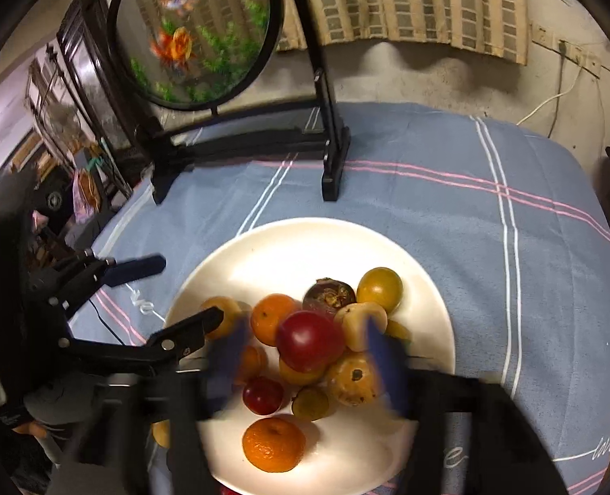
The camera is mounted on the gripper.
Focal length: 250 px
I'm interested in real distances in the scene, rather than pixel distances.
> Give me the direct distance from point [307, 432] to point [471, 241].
22.8 cm
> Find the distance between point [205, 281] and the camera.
23.8 cm
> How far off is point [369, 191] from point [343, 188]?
3.6 cm
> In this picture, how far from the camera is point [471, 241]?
20.6 cm
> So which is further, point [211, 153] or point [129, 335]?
point [211, 153]
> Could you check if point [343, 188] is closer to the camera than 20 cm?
no
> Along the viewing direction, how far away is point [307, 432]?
15.5 cm
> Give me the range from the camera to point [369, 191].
28.6 cm
